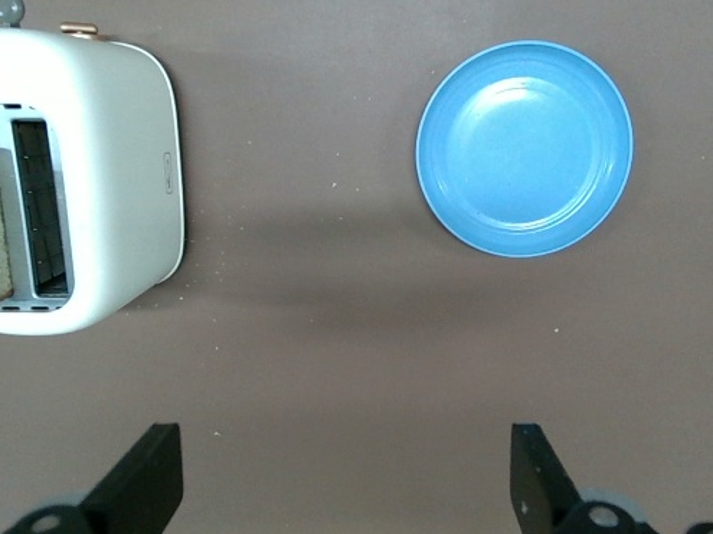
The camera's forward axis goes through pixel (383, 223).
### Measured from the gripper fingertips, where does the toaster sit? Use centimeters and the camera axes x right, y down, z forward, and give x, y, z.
(-20.2, -14.3, 21.5)

